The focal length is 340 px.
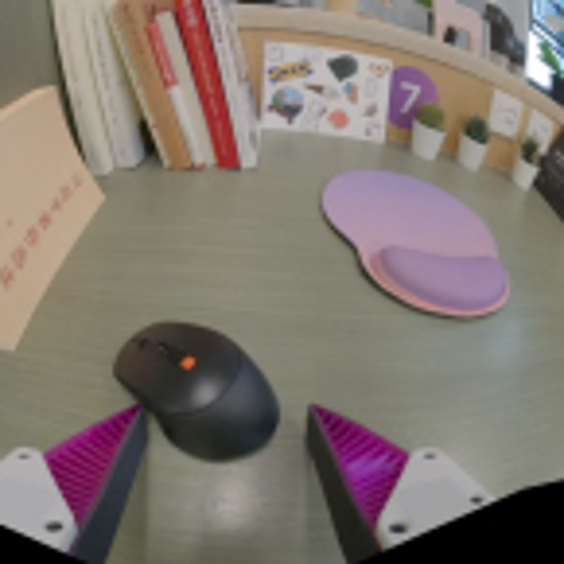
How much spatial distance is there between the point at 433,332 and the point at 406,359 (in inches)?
1.65

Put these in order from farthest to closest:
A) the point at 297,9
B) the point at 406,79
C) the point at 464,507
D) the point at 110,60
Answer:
the point at 406,79, the point at 297,9, the point at 110,60, the point at 464,507

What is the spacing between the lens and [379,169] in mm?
463

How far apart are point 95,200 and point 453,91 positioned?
0.60m

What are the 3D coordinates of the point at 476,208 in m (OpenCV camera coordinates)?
(0.291, -0.105, 0.431)

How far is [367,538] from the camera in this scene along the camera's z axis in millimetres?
68

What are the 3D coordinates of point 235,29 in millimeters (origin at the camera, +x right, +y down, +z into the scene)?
(-50, -369, 392)

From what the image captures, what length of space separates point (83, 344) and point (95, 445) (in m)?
0.14

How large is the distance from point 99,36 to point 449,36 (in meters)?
0.72

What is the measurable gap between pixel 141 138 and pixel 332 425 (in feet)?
1.37

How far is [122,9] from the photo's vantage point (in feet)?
0.80

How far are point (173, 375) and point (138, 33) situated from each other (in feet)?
1.14

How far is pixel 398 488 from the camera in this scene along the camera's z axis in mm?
85

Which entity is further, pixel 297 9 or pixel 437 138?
pixel 437 138

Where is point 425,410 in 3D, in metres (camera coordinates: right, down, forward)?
(0.106, 0.090, 0.215)

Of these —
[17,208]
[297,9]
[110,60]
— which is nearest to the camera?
[17,208]

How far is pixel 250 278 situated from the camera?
0.934 feet

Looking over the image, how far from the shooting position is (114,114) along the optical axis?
0.34 metres

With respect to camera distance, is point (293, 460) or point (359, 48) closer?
point (293, 460)

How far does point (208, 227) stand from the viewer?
0.33 meters

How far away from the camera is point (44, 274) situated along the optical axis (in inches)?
9.69

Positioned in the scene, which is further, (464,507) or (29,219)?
(29,219)

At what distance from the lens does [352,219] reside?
351 millimetres
